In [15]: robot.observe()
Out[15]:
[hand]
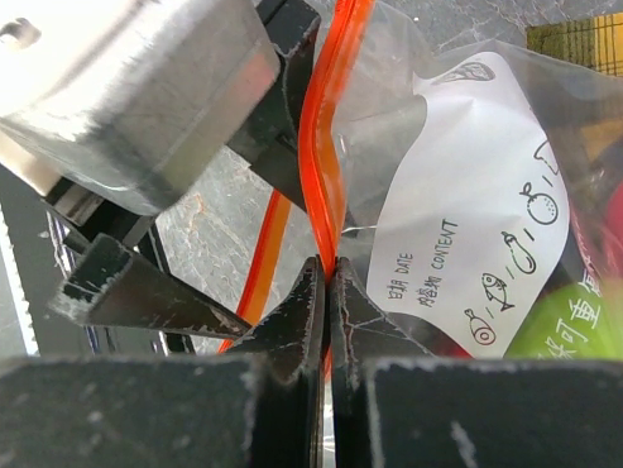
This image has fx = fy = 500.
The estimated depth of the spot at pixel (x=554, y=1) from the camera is 25.6 cm.
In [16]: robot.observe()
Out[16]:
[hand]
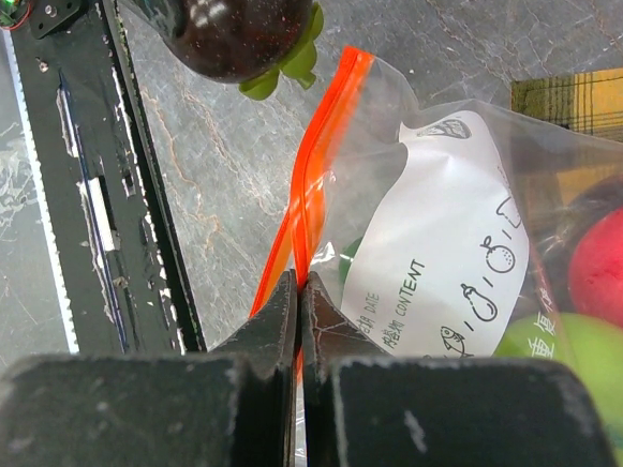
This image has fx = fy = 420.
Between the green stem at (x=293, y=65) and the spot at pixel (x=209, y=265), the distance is 20.4 cm.
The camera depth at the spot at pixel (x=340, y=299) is 14.1 cm.
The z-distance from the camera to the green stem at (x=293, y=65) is 17.1 cm.
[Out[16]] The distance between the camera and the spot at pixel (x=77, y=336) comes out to 38.2 cm.
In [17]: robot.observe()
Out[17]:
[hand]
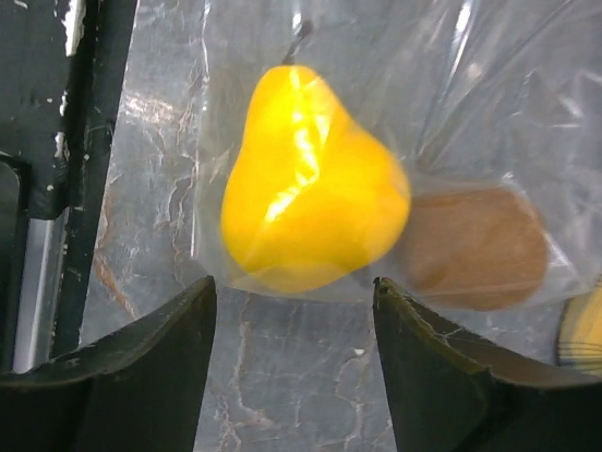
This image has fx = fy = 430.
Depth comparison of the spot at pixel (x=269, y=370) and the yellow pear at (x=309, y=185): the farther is the spot at pixel (x=269, y=370).
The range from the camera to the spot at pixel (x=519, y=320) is 24.5 cm.
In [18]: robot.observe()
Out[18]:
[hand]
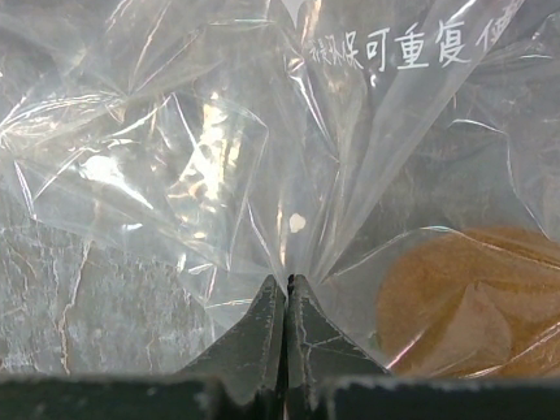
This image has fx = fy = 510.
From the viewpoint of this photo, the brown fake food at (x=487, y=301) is 17.2 cm away.
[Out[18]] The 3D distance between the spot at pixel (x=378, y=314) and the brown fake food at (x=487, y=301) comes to 3.8 cm.
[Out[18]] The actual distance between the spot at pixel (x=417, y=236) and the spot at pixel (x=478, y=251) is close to 2.2 cm.
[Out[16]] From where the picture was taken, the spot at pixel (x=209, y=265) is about 33.6 cm away.
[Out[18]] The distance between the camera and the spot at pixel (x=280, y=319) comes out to 10.7 cm.
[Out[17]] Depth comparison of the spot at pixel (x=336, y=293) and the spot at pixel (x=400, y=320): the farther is the spot at pixel (x=336, y=293).
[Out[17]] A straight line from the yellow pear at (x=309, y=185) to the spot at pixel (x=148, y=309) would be 12.9 cm long.
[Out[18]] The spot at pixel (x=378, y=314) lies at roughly 18.3 cm from the camera.
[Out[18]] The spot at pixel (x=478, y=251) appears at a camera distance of 17.6 cm.
